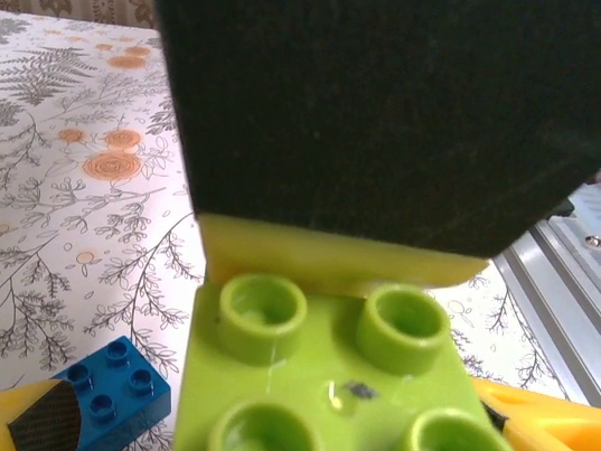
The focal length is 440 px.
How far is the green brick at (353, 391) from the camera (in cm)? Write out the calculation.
Real span ≈ 4.2 cm
Edge pixels: (181, 391), (475, 391)
Apparent span = 475 - 181 = 294 px
Distance = focal length * real span / apparent span = 440 * 4.2 / 294 = 6.3 cm
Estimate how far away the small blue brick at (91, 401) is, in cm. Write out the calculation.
Real span ≈ 3.5 cm
Edge pixels: (67, 369), (124, 446)
Apparent span = sqrt((124 - 67)^2 + (446 - 369)^2) = 96 px
Distance = focal length * real span / apparent span = 440 * 3.5 / 96 = 16.0 cm
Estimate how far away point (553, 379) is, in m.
0.204
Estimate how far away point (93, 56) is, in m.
0.474
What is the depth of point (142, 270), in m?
0.232
